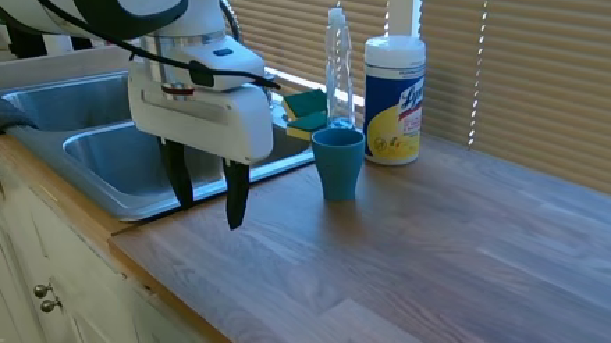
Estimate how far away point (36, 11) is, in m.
0.47
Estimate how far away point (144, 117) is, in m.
0.64
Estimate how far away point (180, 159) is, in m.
0.66
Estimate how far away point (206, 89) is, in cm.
54.7
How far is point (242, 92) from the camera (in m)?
0.55
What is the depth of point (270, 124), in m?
0.57
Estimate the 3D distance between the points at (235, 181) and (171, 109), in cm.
10.5
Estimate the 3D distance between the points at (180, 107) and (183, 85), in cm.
3.9
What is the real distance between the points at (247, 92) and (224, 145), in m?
0.06
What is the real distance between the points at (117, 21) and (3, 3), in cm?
12.2
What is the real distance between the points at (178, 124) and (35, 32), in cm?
15.5
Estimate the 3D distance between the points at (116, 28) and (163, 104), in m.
0.16
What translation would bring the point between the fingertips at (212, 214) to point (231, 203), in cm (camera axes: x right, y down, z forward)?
3.5, -1.0, -5.1
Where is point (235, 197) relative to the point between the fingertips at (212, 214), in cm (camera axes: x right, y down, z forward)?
4.0, -1.6, -5.2
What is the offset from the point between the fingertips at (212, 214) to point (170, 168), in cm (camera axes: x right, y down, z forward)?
-4.8, -5.5, -1.0
